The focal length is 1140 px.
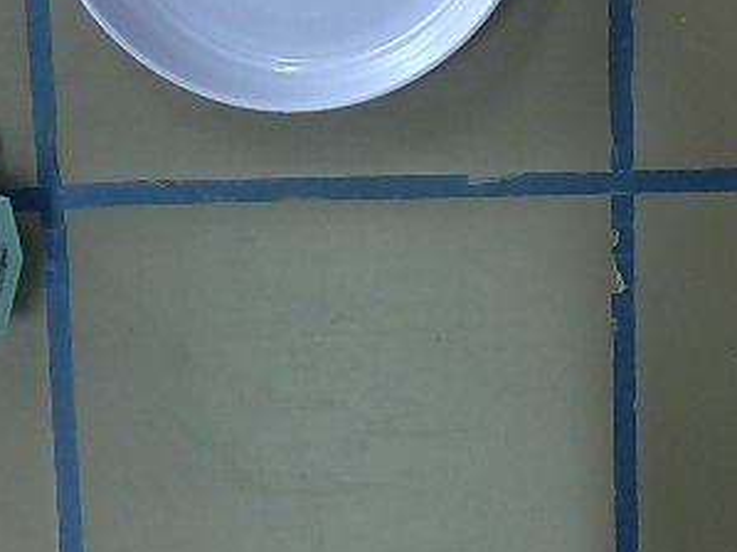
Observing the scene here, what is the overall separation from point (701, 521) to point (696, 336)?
0.080 m

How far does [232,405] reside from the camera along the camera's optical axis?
0.507 m

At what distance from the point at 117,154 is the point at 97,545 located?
17.1 cm

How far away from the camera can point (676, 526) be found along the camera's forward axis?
47.9 cm

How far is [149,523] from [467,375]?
15.4 centimetres

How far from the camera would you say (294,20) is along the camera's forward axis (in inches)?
18.81

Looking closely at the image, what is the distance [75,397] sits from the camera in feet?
1.701

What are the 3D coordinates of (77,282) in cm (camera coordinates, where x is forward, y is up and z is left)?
(51.2, -0.2, 12.3)

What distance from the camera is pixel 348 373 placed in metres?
0.496

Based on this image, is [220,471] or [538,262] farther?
[220,471]

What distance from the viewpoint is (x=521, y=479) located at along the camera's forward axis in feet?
1.601

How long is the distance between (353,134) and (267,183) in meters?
0.042

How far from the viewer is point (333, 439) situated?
1.642 ft

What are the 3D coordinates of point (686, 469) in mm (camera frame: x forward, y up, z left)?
(475, -83, -135)

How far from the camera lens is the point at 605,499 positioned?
1.584 ft

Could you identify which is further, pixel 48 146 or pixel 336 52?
pixel 48 146

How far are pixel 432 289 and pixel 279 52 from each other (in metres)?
0.116

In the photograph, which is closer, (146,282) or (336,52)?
(336,52)

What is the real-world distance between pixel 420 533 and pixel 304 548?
0.168 feet

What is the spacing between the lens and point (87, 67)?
1.643 feet

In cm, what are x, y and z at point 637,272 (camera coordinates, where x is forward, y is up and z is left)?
(47.0, 0.1, -11.2)
